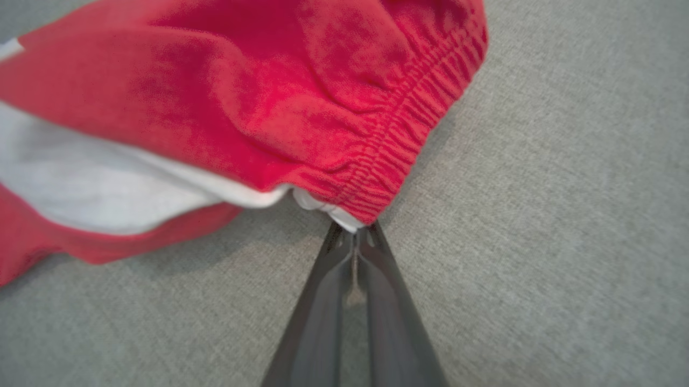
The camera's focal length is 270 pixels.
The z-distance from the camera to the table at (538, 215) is 4 in.
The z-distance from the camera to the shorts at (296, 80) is 3 in.
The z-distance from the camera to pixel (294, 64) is 3 in.
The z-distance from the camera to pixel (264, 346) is 3 in.
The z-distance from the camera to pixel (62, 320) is 4 in.
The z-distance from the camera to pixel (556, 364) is 3 in.
